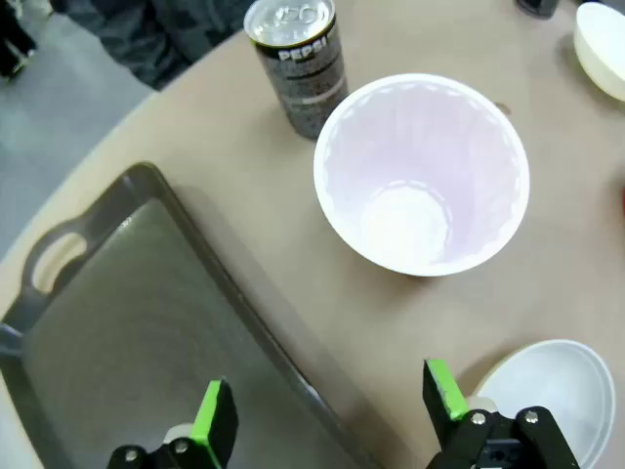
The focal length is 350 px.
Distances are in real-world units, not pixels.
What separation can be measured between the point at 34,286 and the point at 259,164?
25.4 centimetres

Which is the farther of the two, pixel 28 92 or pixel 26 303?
pixel 28 92

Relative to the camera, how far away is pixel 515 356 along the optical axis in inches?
7.05

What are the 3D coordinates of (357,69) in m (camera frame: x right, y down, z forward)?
(0.039, -0.145, 0.278)

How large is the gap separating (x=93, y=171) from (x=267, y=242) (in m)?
0.203

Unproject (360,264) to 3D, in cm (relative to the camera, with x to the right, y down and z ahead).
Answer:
(3.3, 1.7, 24.3)

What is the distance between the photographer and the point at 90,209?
10.32 inches

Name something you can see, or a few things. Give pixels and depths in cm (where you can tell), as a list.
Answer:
- bowl [547,401]
- cup [422,176]: 22.8 cm
- can [295,59]: 17.3 cm

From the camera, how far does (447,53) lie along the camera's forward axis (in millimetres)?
270

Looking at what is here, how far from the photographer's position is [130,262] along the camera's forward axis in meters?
0.270

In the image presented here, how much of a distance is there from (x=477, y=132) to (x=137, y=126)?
0.296m

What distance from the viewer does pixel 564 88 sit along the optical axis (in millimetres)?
246

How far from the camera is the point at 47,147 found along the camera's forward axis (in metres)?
1.228

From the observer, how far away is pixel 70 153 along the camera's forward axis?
118.2cm

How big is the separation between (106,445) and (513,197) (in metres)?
0.351

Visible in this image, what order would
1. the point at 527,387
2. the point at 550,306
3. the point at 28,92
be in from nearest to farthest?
the point at 527,387 < the point at 550,306 < the point at 28,92

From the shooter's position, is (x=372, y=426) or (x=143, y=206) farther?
(x=143, y=206)

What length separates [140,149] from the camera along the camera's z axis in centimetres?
29.6
